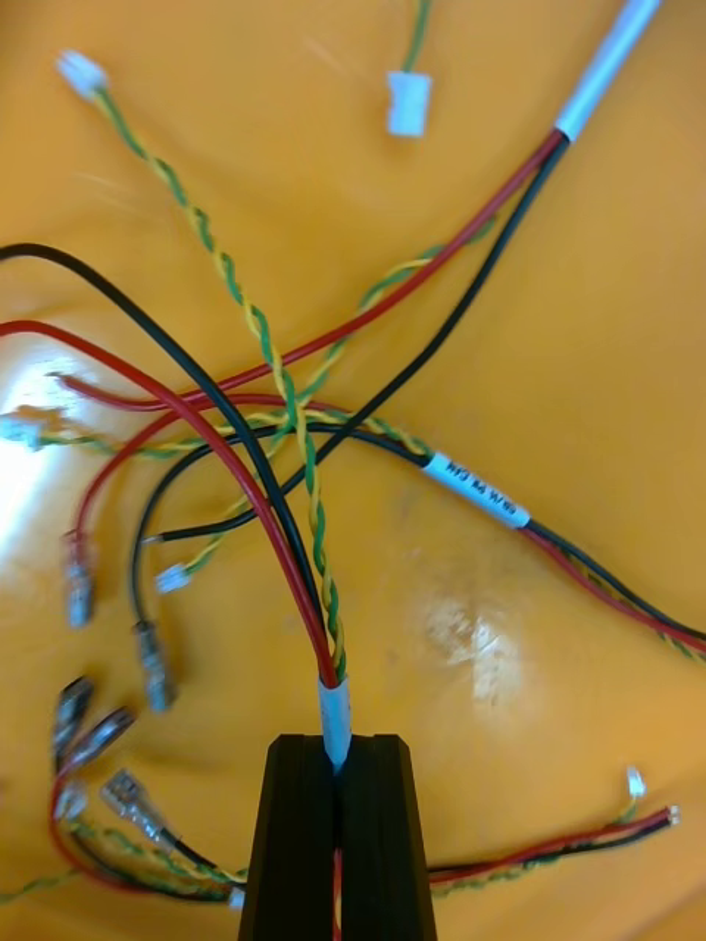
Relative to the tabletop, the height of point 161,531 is 0.0 centimeters.
